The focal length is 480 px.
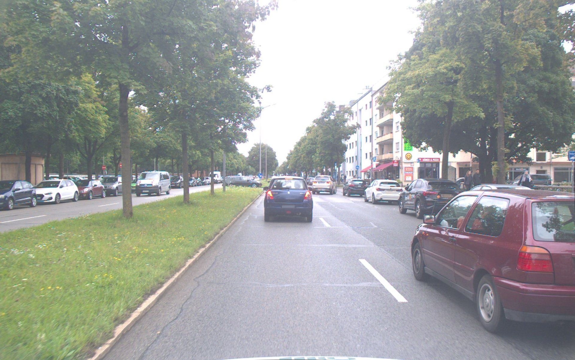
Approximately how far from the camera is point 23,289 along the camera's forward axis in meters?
5.47

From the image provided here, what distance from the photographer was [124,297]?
5.15 m

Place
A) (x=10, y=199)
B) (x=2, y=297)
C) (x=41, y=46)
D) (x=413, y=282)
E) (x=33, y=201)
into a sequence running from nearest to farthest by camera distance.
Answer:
(x=2, y=297)
(x=413, y=282)
(x=41, y=46)
(x=10, y=199)
(x=33, y=201)

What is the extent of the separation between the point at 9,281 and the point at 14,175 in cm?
5646

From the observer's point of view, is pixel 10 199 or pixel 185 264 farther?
pixel 10 199

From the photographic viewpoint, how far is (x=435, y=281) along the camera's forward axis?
6.69m

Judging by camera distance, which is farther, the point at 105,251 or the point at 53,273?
the point at 105,251

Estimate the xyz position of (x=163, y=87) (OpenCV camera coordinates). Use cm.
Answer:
(-339, -224, 1277)

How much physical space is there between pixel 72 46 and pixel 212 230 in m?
4.98

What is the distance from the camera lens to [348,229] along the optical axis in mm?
14619

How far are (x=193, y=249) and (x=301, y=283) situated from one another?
2.77 metres

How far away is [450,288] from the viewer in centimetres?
676

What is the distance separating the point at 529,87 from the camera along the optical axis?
31.3 m

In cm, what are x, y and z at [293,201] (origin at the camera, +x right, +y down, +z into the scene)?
(6, 77, 1587)

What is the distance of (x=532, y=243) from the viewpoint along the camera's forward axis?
4.38m

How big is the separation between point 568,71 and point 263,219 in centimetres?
1076

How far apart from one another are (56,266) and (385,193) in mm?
24034

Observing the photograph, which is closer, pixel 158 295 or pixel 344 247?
pixel 158 295

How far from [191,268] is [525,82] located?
1185 inches

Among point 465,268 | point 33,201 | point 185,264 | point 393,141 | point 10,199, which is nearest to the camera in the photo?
point 465,268

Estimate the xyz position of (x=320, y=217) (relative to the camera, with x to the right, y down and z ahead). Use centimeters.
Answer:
(109, 148, 1842)

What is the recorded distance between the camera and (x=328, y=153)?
2895 inches

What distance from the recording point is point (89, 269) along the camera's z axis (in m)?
6.48
